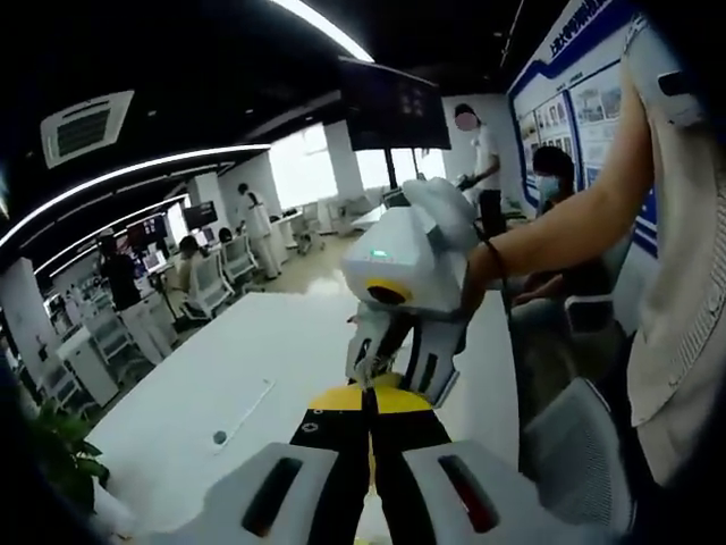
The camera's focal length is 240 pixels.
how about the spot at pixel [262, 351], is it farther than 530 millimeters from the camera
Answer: Yep
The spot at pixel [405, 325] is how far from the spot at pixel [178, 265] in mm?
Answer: The spot at pixel [178, 265] and the spot at pixel [405, 325] are 2633 millimeters apart.
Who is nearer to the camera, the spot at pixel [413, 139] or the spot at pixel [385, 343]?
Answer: Between the spot at pixel [413, 139] and the spot at pixel [385, 343], the one that comes first in depth is the spot at pixel [385, 343].
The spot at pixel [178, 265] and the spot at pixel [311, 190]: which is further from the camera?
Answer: Between the spot at pixel [178, 265] and the spot at pixel [311, 190], the more distant from the lens is the spot at pixel [311, 190].
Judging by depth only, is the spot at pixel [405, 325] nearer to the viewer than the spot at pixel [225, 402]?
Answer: Yep
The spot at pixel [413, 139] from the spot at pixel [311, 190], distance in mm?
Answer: The spot at pixel [413, 139] and the spot at pixel [311, 190] are 4872 millimeters apart.
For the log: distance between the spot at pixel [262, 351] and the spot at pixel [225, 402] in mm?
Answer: Taking depth into account, the spot at pixel [262, 351] and the spot at pixel [225, 402] are 226 millimeters apart.
